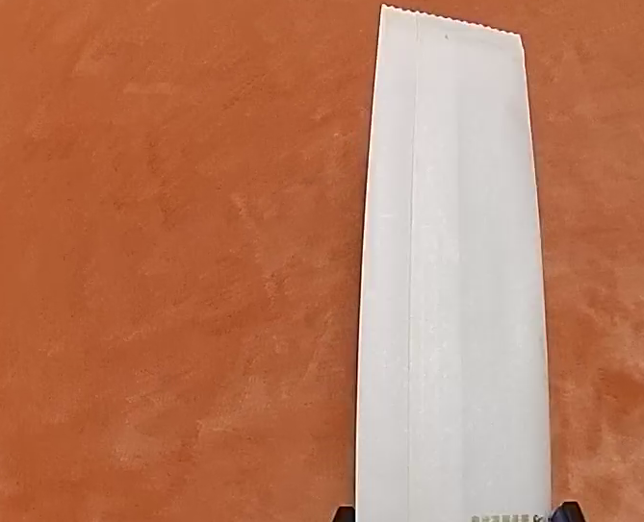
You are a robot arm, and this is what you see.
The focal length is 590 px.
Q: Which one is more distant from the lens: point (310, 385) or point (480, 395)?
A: point (310, 385)
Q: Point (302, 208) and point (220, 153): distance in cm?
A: 3.9 cm
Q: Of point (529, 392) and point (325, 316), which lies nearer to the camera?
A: point (529, 392)
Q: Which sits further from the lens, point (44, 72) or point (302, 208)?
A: point (44, 72)
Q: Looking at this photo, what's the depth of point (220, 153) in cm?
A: 21.2 cm
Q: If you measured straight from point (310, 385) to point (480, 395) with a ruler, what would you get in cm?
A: 6.8 cm
